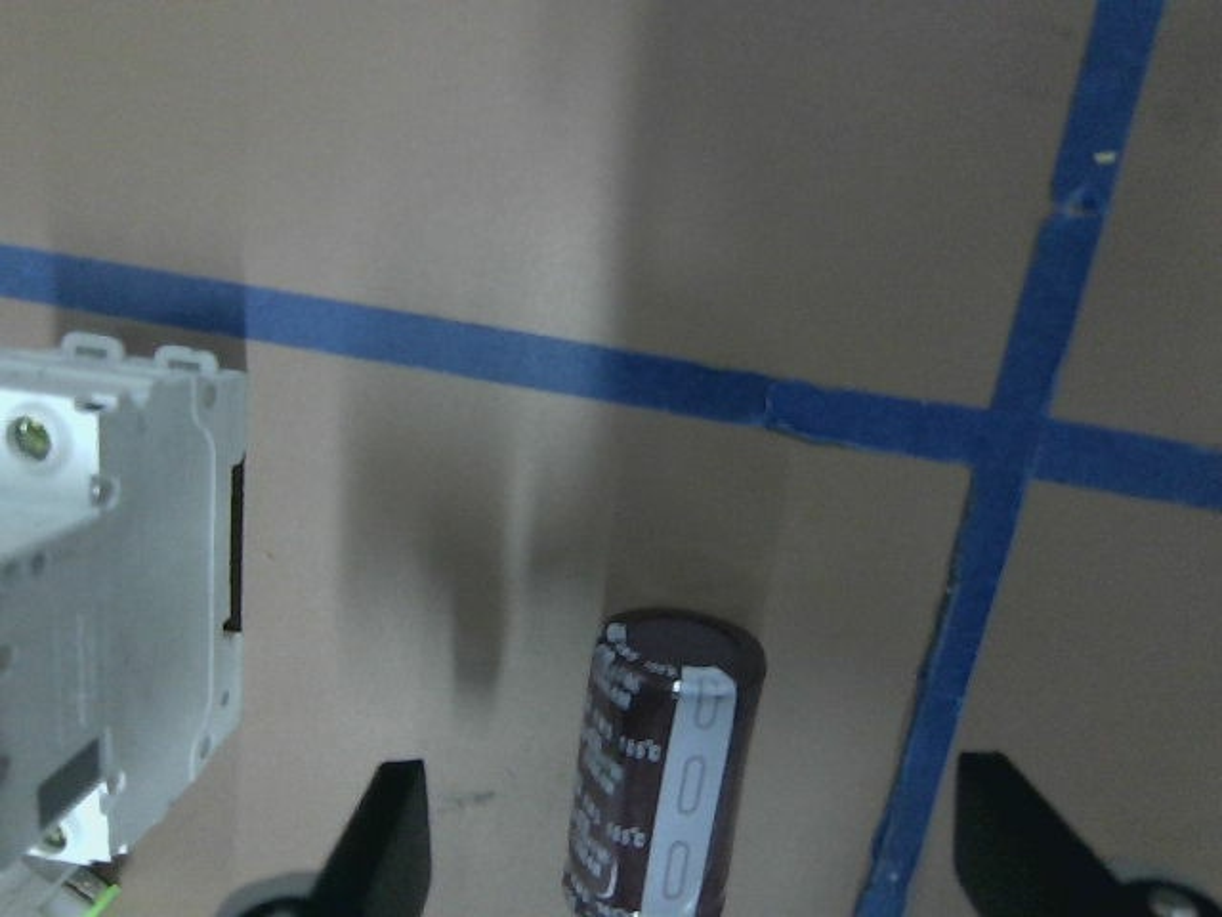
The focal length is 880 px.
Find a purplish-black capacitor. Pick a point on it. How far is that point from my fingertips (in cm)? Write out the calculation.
Where the fingertips would meet: at (684, 779), depth ≈ 16.0 cm
Purplish-black capacitor: at (676, 677), depth ≈ 14.2 cm
Ahead = object depth - fingertip depth = 14.2 - 16.0 = -1.8 cm
Right of the fingertips ≈ -0.3 cm
Down from the fingertips ≈ -2.3 cm
Total distance = sqrt(ahead^2 + right^2 + down^2) = sqrt((-1.8)^2 + (-0.3)^2 + (-2.3)^2) = 2.9 cm
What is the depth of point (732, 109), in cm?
14.5
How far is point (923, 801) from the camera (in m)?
0.173
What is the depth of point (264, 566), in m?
0.173
